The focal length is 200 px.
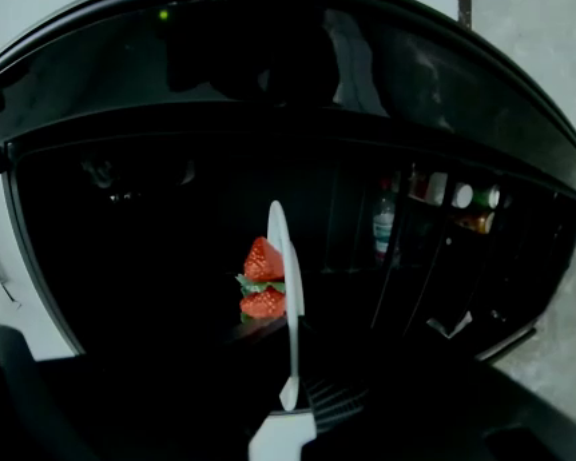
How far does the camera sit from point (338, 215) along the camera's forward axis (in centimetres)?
42.8

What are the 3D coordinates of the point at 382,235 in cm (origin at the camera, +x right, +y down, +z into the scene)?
(22.2, 1.5, 44.7)

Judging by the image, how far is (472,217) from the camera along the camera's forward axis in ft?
1.217

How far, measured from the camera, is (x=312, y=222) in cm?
43.2

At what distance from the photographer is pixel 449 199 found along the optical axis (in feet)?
0.598

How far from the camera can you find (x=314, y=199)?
1.349 feet

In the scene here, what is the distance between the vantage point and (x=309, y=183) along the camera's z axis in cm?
39.7

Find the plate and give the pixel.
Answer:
(294, 282)

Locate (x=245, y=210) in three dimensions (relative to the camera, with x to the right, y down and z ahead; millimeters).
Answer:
(-90, -41, 418)

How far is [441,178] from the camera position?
0.276m

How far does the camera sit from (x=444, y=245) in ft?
1.696

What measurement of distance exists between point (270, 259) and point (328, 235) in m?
0.311
